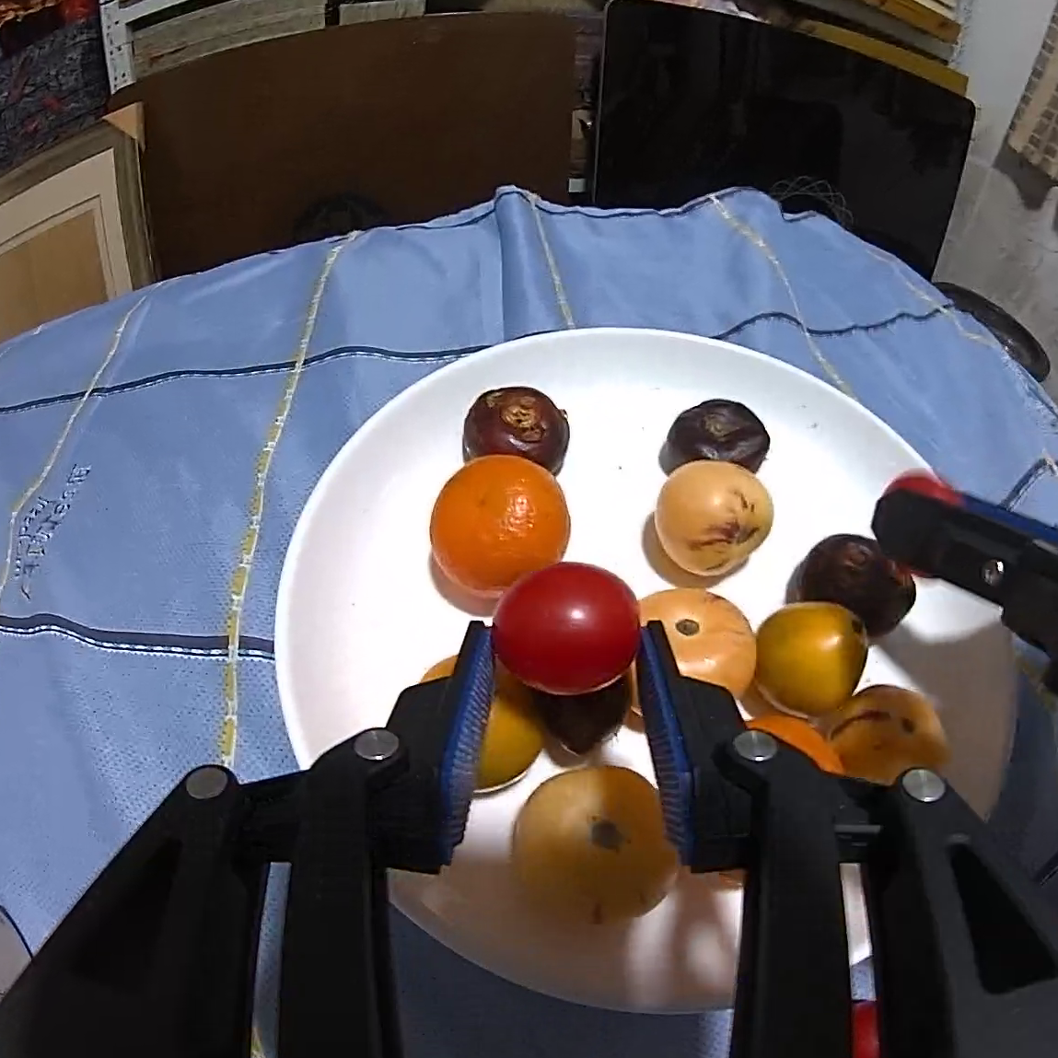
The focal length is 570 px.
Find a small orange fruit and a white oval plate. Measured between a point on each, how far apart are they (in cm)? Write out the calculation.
Small orange fruit: pixel (503, 522), depth ≈ 16.7 cm
White oval plate: pixel (365, 618), depth ≈ 17.3 cm
Offset across the image ≈ 5.6 cm
Depth offset = 17.3 − 16.7 = 0.6 cm
Distance = √(offset across the image² + depth offset²) = √(5.6² + 0.6²) = 5.6 cm
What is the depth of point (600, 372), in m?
0.245
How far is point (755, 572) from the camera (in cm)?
20.8
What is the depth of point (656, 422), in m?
0.245
